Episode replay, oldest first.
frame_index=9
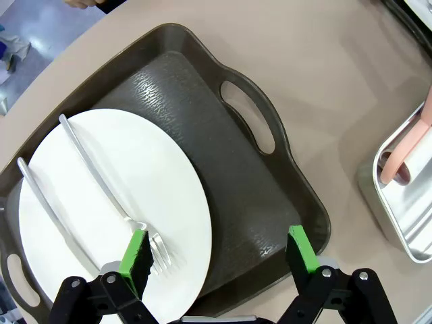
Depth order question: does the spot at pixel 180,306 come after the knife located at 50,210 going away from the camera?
nope
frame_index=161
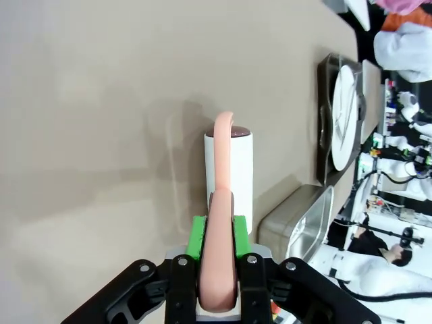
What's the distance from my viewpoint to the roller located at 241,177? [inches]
8.1 inches
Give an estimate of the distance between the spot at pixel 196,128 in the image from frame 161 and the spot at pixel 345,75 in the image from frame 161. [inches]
18.2 inches
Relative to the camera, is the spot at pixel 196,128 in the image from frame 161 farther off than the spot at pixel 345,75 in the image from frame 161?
nope
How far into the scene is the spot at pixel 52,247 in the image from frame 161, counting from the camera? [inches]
5.5 inches
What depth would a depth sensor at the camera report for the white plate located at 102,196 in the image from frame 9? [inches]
9.6 inches
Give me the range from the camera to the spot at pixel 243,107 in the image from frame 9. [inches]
9.9 inches
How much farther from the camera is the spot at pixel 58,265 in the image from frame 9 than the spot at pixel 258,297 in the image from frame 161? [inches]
6.2 inches
